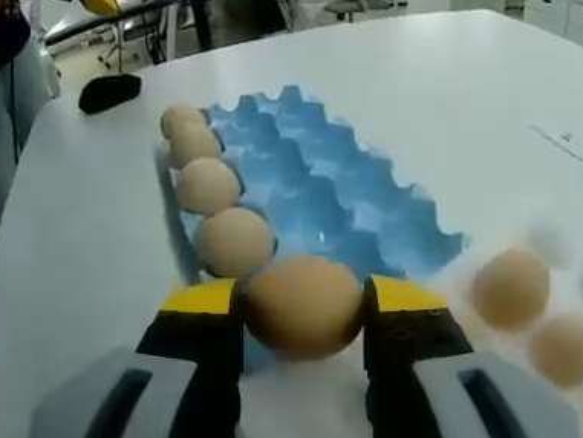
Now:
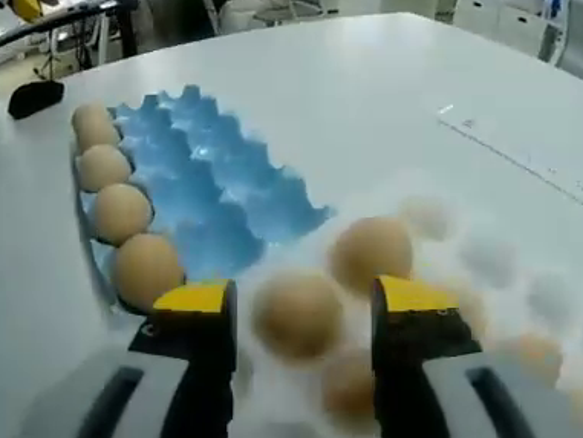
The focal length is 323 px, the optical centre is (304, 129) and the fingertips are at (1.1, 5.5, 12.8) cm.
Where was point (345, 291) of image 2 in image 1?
[487, 325]
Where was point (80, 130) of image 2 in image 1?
[173, 138]
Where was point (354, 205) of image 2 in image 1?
[487, 234]
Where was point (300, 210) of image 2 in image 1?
[431, 235]
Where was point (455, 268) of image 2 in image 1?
[574, 297]
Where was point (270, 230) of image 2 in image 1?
[406, 260]
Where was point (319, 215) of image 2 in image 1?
[453, 242]
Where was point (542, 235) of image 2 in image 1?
out of view
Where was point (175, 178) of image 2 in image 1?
[290, 196]
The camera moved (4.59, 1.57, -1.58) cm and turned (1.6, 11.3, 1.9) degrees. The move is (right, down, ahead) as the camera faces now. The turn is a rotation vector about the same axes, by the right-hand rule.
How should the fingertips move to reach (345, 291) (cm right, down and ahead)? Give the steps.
Match in image 1: (487, 325)
Lens distortion: too large to triangulate
Depth by eye ≈ 14.5 cm
Right of the camera ≈ 2.0 cm
Down from the camera ≈ 8.0 cm
From the fingertips = (right, down, depth) − fingertips = (2.0, 8.0, 14.5) − (1.1, 5.5, 12.8) = (0.9, 2.5, 1.7) cm
Between the fingers? no
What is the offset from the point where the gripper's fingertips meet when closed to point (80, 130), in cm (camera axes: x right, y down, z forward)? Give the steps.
Match in image 1: (173, 138)
Lens distortion: significant, but it mostly cancels in the depth
Corrected for the turn = (173, 138) rotated by (-1.6, -11.3, -1.9) degrees = (92, 155)
Parallax in y = 155 − 130 = 25 px
Pixels from centre = 155 − 129 = 26 px
Depth = (focal length × move down − pixels from centre × move ahead) ÷ parallax = (323 × 1.57 − 26 × (-1.58)) ÷ 25 = (507.11 − (-41.08)) ÷ 25 = 548.19 ÷ 25 = 21.9 cm
Right of the camera ≈ -18.4 cm
Down from the camera ≈ 0.1 cm
From the fingertips = (right, down, depth) − fingertips = (-18.4, 0.1, 21.9) − (1.1, 5.5, 12.8) = (-19.5, -5.4, 9.1) cm
Between the fingers? no
